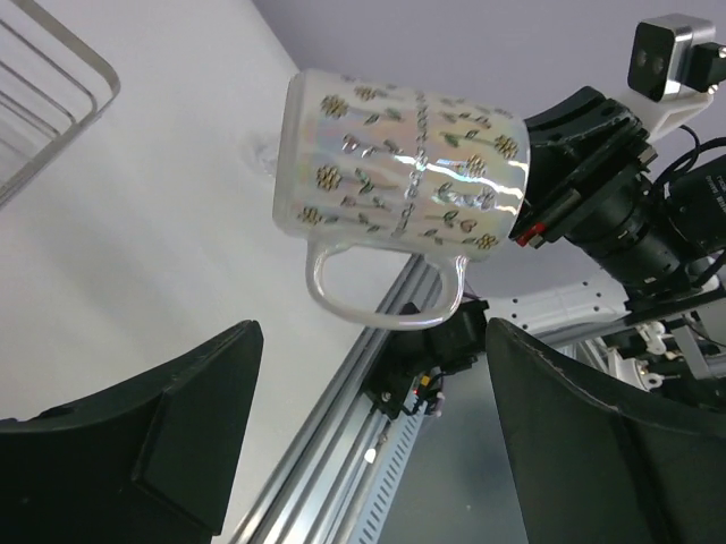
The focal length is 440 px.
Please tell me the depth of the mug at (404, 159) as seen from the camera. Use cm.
20.4 cm
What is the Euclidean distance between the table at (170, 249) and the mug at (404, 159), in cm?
32.7 cm
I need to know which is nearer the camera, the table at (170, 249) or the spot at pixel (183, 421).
The spot at pixel (183, 421)
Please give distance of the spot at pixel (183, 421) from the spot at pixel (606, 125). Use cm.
27.4 cm
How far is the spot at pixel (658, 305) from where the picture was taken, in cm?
37.3 cm
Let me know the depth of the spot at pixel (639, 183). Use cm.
29.5 cm
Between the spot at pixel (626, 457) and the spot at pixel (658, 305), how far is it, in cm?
37.3 cm
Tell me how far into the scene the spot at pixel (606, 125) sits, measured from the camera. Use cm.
26.1 cm
